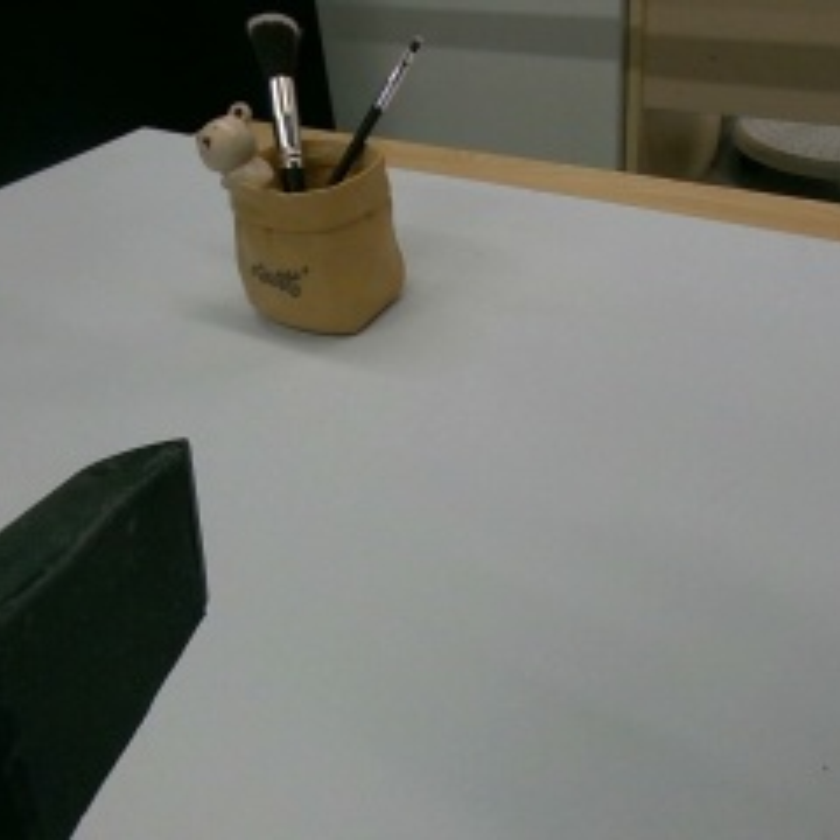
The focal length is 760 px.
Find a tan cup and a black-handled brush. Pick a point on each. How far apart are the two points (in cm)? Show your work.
Tan cup: at (320, 264), depth ≈ 35.9 cm
Black-handled brush: at (278, 61), depth ≈ 36.8 cm
Difference across the image ≈ 10.4 cm
Depth difference = 36.8 - 35.9 = 0.9 cm
Distance = √(difference across the image² + depth difference²) = √(10.4² + 0.9²) = 10.4 cm
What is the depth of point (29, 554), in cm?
6.4
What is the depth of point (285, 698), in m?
0.228
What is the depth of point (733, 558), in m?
0.255
